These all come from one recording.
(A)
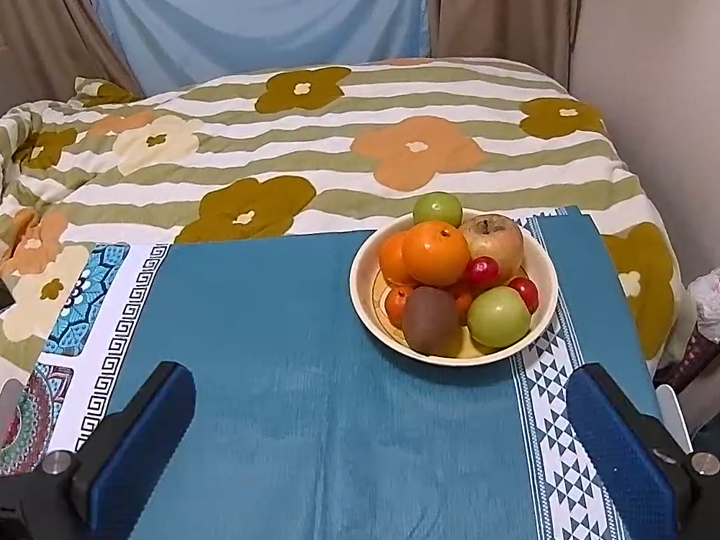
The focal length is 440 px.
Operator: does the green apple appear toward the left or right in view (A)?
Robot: right
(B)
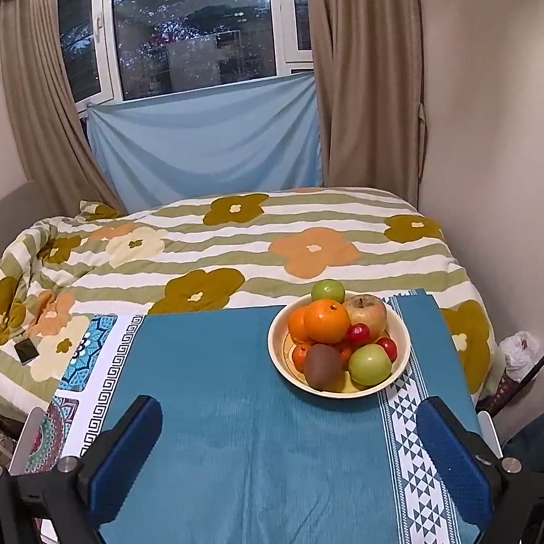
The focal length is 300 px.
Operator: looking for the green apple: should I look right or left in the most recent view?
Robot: right
